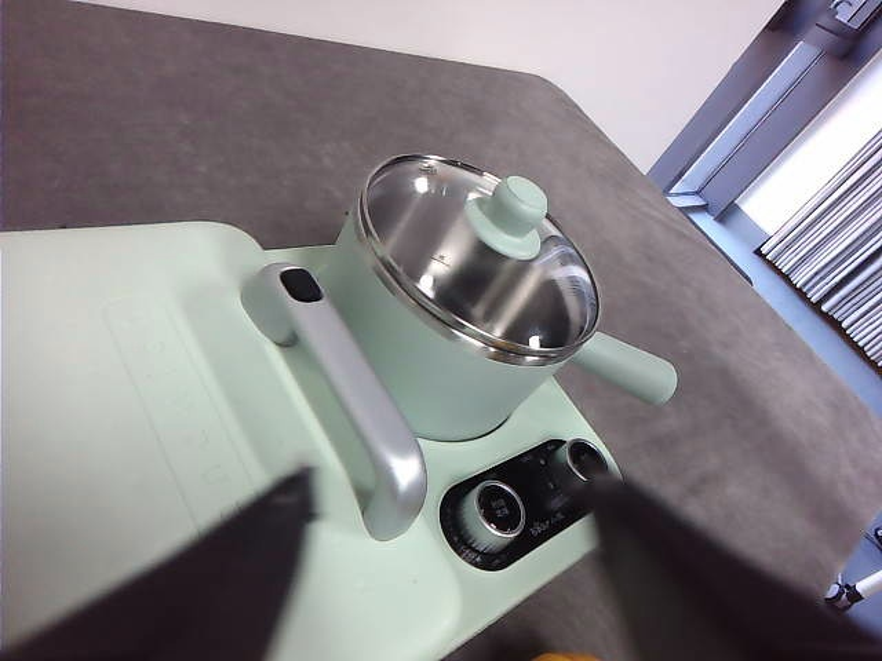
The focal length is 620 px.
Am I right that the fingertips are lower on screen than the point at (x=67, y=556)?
No

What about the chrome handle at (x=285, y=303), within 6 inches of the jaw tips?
No

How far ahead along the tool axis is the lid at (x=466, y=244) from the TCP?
Roughly 0.229 meters

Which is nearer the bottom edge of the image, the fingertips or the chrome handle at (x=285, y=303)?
The fingertips

